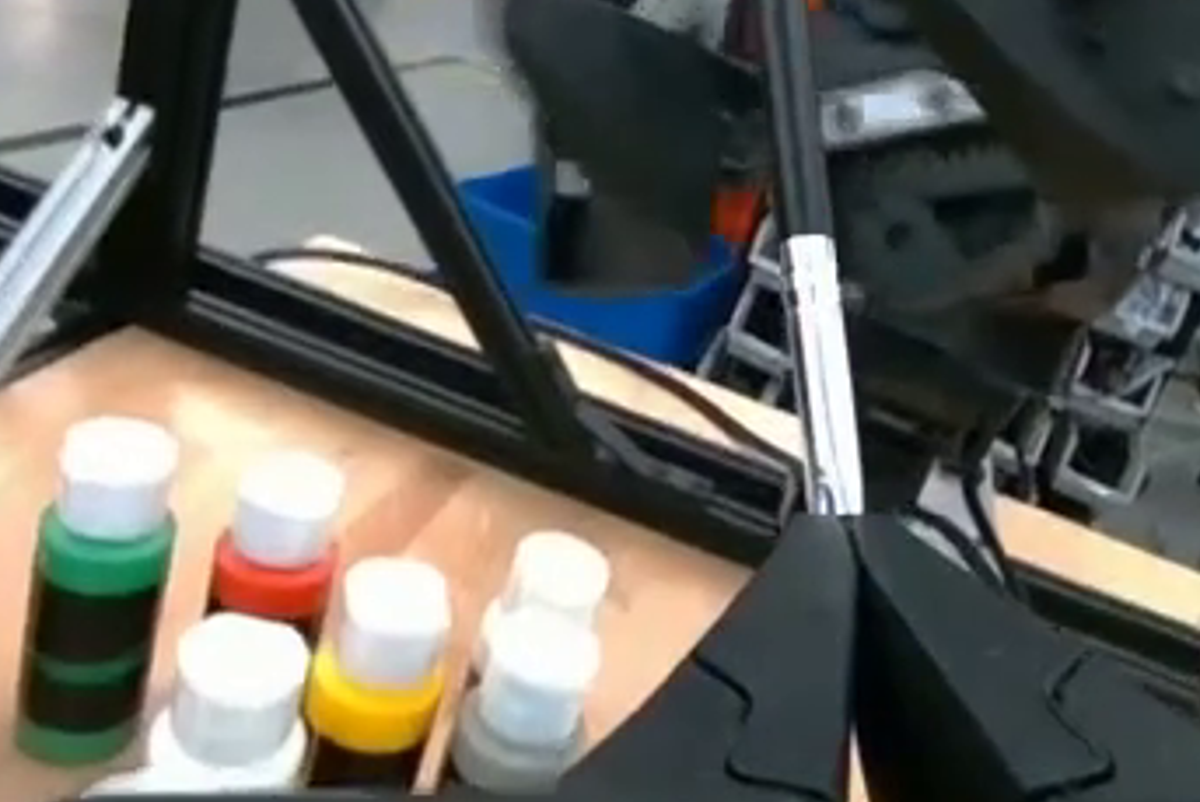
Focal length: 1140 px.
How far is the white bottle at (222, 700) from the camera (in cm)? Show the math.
Physical size ≈ 2.6 cm
Opposite edges: (176, 690), (299, 718)
Size in pixels = √((299 − 176)² + (718 − 690)²) = 126 px
Distance = focal length × physical size / size in pixels = 1140 × 2.6 / 126 = 23.5 cm
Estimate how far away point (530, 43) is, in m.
0.181
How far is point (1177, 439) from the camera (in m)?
3.277
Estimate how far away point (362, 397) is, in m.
0.535
